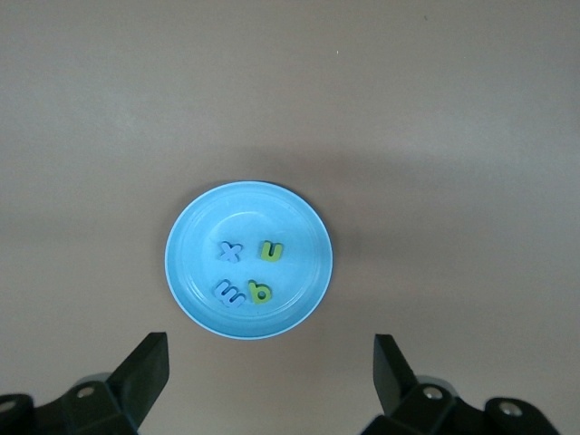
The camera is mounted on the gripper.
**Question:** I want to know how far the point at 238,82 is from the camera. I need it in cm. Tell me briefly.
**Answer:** The scene depth at the point at 238,82 is 39.9 centimeters.

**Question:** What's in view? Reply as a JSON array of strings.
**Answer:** ["blue plate", "two green letters", "two light blue letters", "black gripper fingers"]

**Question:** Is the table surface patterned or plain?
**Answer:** Mostly plain, with soft shadows

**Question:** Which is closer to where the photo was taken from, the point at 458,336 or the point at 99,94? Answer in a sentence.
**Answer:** Between the point at 458,336 and the point at 99,94, the one closer to the camera is the point at 99,94.

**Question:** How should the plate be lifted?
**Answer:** Grip it by the rim and keep it level so the pieces on it don't slide off.

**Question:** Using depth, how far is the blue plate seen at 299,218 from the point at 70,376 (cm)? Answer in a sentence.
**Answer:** The distance of the blue plate seen at 299,218 from the point at 70,376 is about 36.4 centimeters.

